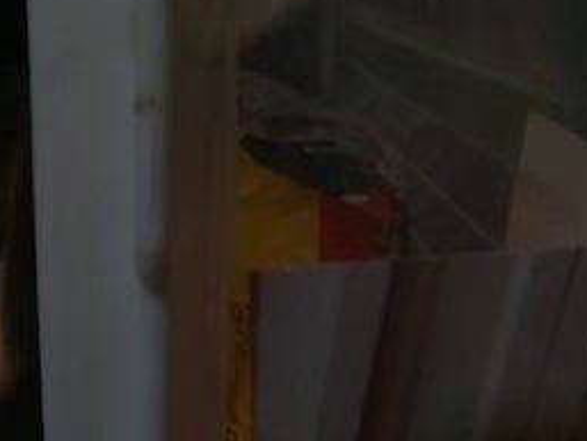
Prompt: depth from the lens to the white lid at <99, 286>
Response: 6.1 cm

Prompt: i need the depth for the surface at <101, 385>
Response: 6.1 cm

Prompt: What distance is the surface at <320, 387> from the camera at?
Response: 6.6 cm

